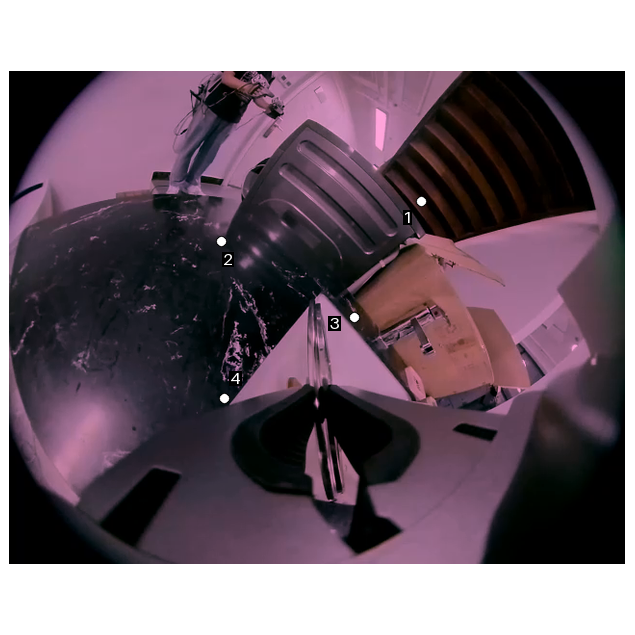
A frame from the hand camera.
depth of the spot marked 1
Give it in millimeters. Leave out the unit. 1290
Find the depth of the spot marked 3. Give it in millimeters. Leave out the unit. 336
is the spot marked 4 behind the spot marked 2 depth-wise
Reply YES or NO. NO
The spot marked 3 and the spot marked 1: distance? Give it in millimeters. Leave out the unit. 2095
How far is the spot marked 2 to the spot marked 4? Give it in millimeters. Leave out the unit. 185
